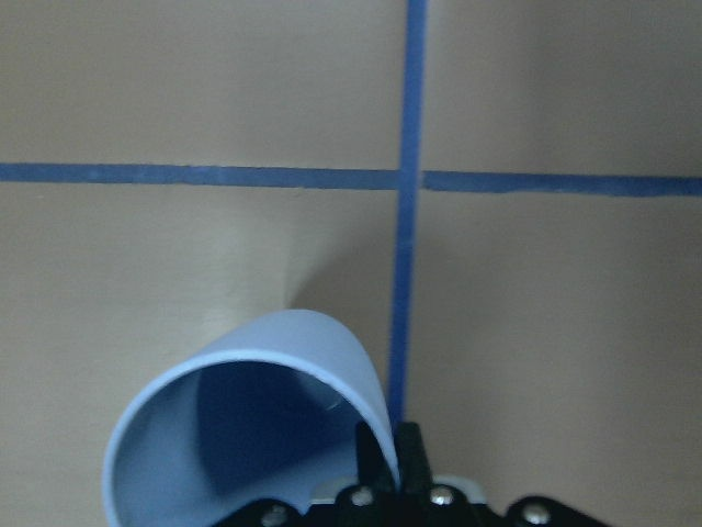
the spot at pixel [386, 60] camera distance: 25.3 cm.
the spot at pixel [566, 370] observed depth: 26.0 cm.
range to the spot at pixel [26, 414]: 28.1 cm.
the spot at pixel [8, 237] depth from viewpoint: 27.3 cm.
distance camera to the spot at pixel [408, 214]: 25.8 cm.
